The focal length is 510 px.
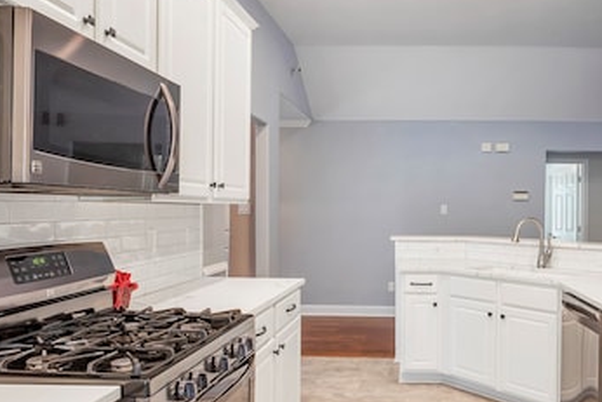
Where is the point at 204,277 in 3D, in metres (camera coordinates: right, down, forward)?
(-0.56, 0.47, 3.30)

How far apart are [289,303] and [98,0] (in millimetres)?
1713

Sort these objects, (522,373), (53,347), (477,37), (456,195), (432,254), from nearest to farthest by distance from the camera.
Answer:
(53,347), (522,373), (432,254), (477,37), (456,195)

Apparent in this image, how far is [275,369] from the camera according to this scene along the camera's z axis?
2640mm

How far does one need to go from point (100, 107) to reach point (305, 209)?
15.9ft

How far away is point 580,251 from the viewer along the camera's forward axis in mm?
3118

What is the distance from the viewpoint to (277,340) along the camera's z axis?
2.66 m

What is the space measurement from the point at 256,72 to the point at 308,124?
7.03ft

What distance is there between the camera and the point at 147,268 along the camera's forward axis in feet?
8.77

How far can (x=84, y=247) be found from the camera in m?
2.14

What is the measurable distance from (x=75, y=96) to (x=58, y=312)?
76 cm

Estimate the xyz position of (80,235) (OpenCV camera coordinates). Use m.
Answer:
(-0.85, 0.14, 2.23)

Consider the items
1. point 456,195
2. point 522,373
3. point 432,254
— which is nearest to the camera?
point 522,373

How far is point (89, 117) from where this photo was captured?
5.42 feet

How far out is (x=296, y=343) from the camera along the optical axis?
3.04 m

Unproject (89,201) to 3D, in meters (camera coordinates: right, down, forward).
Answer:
(-0.84, 0.00, 2.29)

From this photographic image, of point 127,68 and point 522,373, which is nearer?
point 127,68

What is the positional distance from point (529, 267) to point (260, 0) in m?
2.94

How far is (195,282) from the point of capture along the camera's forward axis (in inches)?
121

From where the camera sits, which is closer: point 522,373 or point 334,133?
point 522,373

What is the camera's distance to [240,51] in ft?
10.0

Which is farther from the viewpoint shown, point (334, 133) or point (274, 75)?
point (334, 133)

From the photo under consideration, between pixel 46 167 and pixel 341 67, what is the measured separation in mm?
4475
